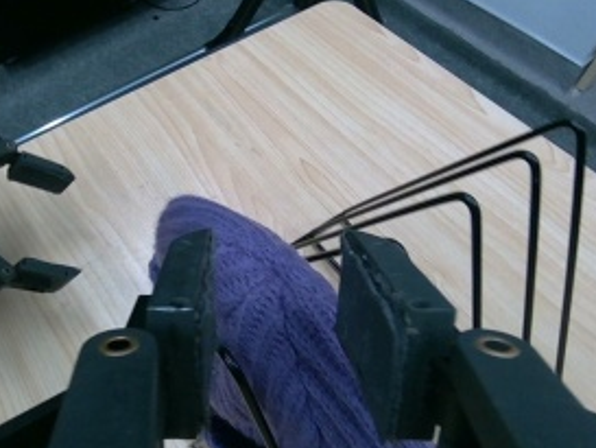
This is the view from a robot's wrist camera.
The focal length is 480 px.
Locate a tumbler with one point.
The camera can't see the tumbler from here.
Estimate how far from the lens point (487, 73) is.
Depth: 55.5 in.
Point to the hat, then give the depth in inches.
(267, 304), 5.2 in
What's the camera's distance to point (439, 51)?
Around 57.4 in.
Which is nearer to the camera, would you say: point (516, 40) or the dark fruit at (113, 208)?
There isn't a dark fruit in this view.
